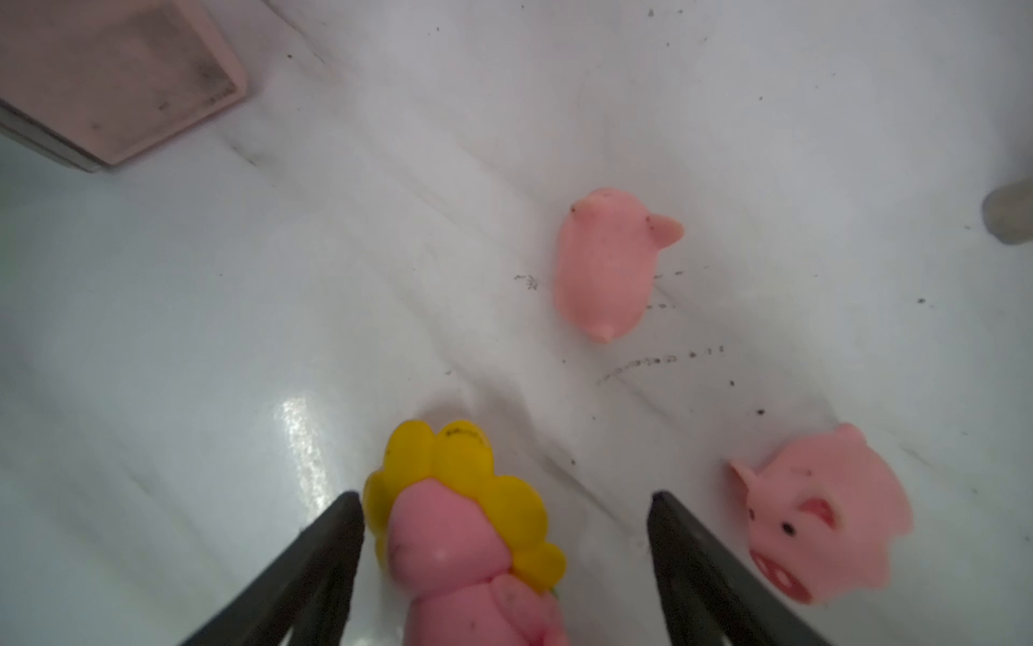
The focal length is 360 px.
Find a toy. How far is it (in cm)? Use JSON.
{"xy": [615, 236], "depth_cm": 10.7}
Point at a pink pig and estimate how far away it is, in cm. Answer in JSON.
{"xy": [826, 501], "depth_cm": 9.7}
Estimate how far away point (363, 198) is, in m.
0.12
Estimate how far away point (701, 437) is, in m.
0.12
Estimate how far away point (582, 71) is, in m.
0.14
